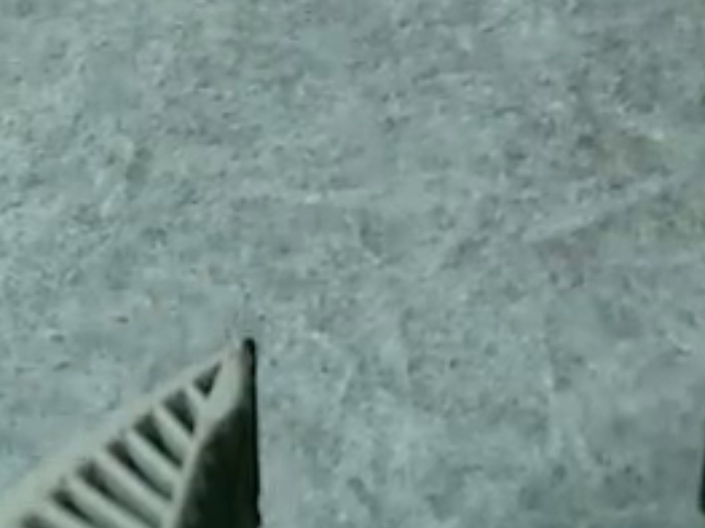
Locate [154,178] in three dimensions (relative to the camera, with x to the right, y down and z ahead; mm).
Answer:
(-40, -17, 243)

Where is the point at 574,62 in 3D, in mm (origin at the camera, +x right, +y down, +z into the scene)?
(45, -40, 240)

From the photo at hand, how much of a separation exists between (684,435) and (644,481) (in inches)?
0.41

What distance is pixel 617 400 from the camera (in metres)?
0.204

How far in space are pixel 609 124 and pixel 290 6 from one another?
0.248 feet

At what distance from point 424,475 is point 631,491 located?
33 mm

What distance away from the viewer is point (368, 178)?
23.5 cm

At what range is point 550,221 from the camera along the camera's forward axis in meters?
0.223

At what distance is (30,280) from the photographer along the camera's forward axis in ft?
0.775

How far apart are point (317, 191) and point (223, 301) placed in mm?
28

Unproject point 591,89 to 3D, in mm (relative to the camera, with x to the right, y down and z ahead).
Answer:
(47, -34, 236)

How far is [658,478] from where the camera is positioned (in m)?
0.196

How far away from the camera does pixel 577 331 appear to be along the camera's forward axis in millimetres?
211

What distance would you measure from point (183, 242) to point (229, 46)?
0.049m

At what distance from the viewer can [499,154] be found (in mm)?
232

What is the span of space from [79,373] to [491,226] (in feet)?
0.264

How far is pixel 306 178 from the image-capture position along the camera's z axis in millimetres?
237

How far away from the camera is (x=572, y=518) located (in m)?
0.195
